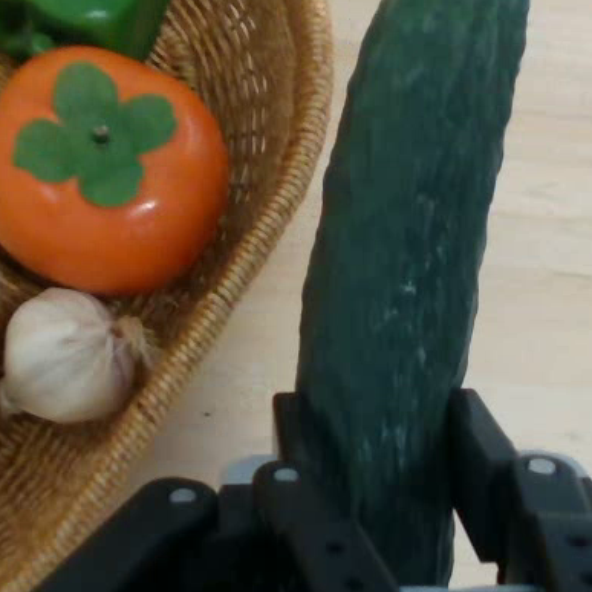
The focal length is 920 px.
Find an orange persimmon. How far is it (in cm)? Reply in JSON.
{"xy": [98, 172], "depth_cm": 30.8}
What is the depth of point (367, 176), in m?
0.180
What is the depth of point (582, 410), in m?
0.370
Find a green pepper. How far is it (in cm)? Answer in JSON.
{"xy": [77, 2], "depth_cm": 33.1}
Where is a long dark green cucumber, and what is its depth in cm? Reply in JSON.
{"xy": [412, 217], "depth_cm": 17.6}
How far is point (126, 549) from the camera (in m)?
0.127
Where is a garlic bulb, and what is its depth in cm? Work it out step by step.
Pixel: (61, 355)
Endpoints: (5, 346), (136, 368)
Span in the image = sqrt((136 - 5)^2 + (368 - 346)^2) = 133 px
Actual span: about 4.5 cm
Depth = focal length * actual span / span in the image = 920 * 4.5 / 133 = 31.1 cm
